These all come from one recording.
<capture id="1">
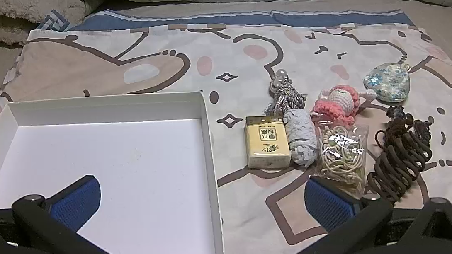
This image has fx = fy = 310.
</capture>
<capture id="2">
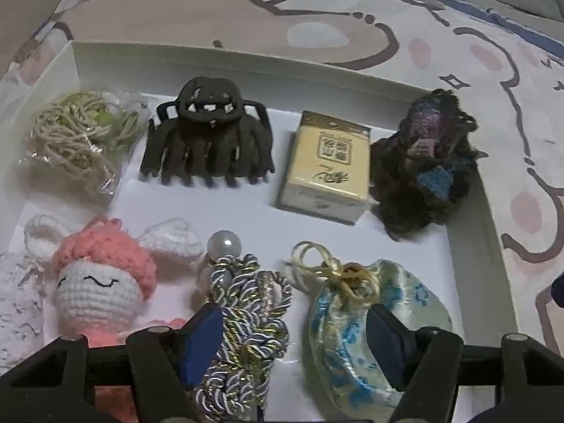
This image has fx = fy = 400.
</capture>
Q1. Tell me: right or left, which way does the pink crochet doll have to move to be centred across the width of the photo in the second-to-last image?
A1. left

